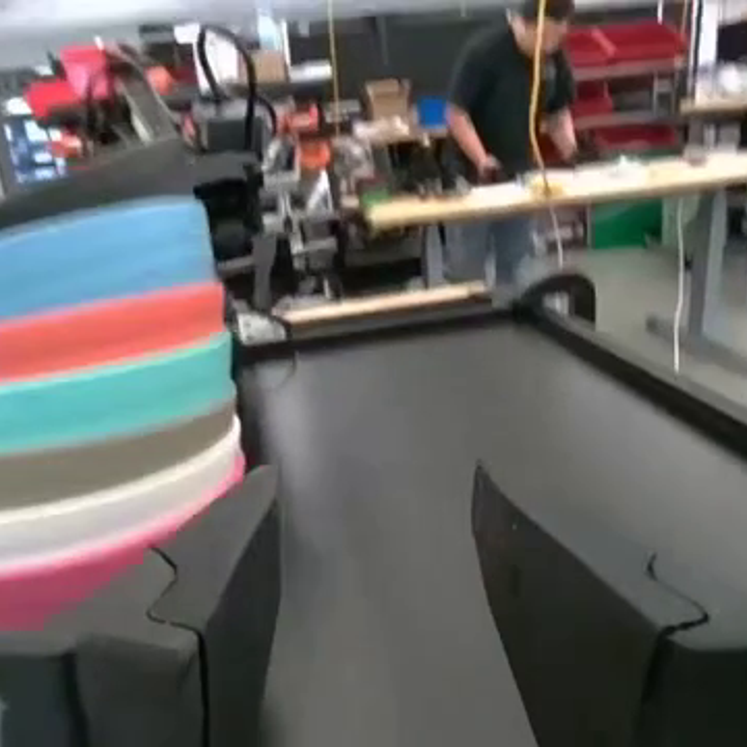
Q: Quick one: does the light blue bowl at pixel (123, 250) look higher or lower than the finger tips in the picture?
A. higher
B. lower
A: A. higher
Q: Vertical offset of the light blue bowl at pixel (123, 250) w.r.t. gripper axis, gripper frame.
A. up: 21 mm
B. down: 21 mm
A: A. up: 21 mm
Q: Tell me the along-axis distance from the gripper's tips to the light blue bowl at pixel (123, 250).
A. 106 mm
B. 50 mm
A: A. 106 mm
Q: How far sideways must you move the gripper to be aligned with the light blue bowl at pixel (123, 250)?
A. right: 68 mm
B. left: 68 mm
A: B. left: 68 mm
